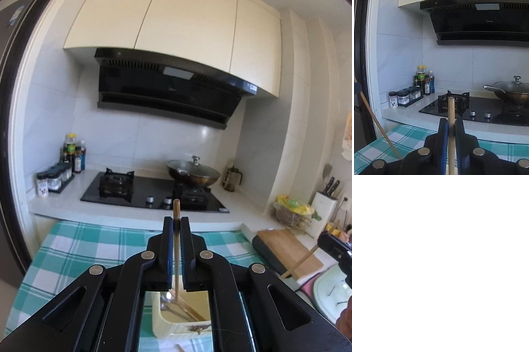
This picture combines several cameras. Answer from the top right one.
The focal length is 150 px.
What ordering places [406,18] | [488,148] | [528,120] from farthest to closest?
[406,18] → [528,120] → [488,148]

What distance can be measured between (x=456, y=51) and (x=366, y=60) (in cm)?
74.4

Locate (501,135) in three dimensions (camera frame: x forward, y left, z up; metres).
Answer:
(0.636, -0.282, -0.230)

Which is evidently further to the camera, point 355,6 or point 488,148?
point 355,6

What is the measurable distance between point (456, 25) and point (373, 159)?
100.4 centimetres

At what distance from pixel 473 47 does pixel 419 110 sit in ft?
2.21

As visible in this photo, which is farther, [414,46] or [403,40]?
[414,46]

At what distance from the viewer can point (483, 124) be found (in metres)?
0.74

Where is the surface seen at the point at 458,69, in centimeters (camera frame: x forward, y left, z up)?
(126.8, -14.8, 15.5)

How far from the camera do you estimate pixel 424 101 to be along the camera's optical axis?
112.7cm

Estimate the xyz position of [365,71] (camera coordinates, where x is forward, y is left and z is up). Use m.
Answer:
(0.829, 0.473, 0.098)

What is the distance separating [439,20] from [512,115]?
2.793 feet

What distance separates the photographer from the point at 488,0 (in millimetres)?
722

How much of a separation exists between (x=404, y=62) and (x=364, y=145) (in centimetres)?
77.9

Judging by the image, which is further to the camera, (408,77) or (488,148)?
(408,77)

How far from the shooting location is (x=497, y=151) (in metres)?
0.58

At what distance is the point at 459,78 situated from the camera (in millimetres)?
1283

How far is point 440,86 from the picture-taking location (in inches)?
53.90

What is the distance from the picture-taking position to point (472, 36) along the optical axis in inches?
41.64

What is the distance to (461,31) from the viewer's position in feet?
3.45

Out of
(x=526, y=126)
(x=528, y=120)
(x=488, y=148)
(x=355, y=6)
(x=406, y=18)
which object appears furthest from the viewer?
(x=406, y=18)

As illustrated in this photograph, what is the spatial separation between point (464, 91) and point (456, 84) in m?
0.10

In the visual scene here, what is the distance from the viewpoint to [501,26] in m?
0.91
